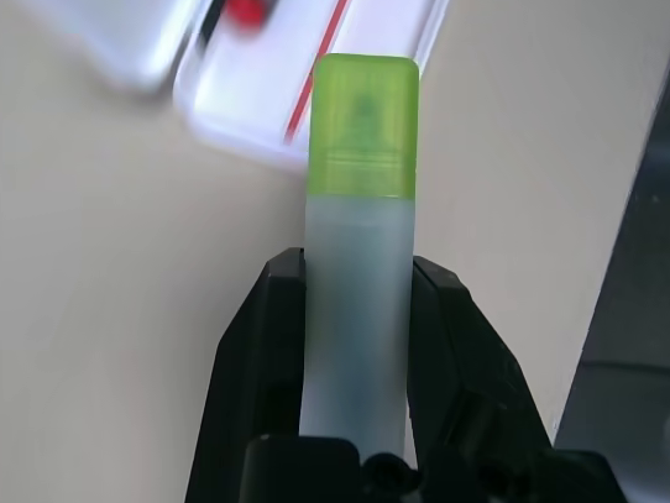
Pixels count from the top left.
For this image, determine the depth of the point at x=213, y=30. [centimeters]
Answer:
19.3cm.
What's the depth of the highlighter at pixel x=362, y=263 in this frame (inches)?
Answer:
4.2in.
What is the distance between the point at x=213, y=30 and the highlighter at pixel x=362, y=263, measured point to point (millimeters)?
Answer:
137mm.
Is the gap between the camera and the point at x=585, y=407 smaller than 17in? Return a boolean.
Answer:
True
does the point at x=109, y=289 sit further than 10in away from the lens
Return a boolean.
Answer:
False
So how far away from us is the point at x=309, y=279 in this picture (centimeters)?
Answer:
10.9cm.
